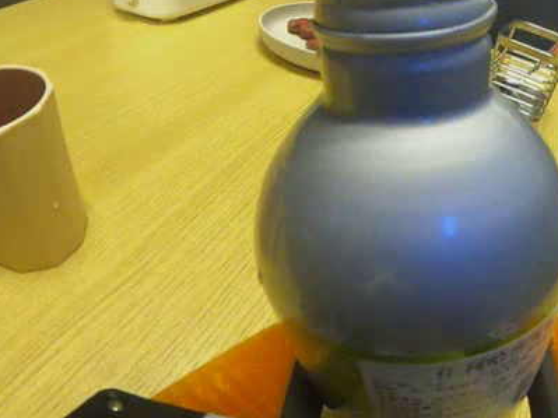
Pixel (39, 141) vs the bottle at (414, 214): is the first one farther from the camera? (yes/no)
Yes
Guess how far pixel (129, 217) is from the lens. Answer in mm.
316
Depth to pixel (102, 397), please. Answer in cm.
9.7
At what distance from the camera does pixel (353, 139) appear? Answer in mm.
73
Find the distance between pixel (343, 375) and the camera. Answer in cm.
9.2
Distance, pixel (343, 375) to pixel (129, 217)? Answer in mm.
255
